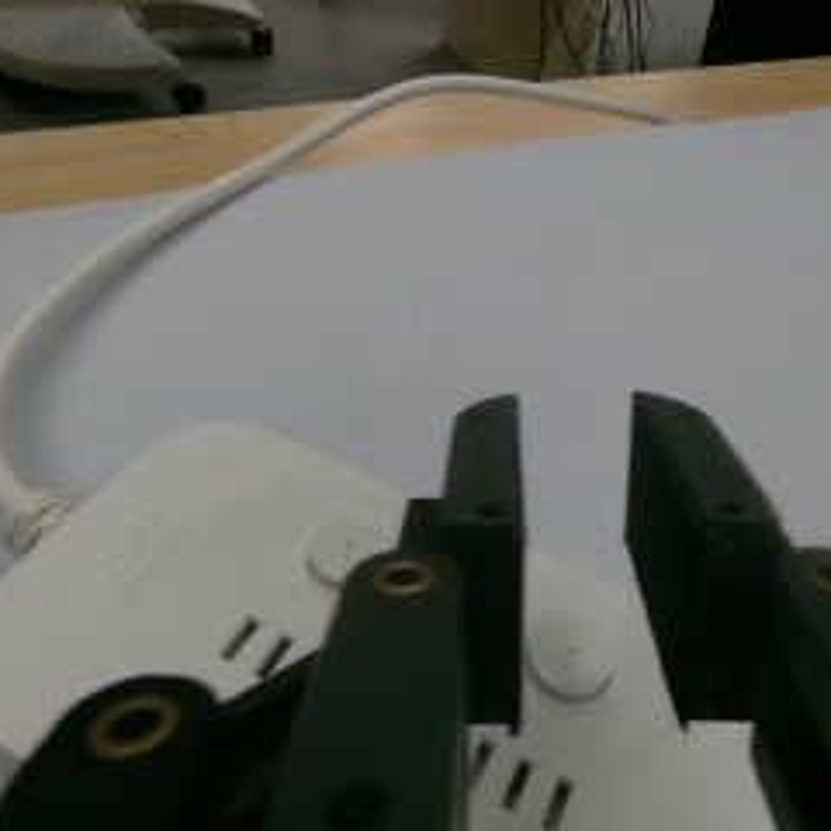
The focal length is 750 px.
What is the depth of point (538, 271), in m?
0.249
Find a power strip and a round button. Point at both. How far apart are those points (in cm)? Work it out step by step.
Power strip: pixel (178, 583), depth ≈ 12.3 cm
Round button: pixel (573, 656), depth ≈ 12.3 cm
Offset in the image plane ≈ 6.6 cm
Depth offset = 12.3 − 12.3 = 0.0 cm
Total distance = √(offset in the image plane² + depth offset²) = √(6.6² + 0.0²) = 6.6 cm
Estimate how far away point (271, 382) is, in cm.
19.9
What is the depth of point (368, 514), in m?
0.137
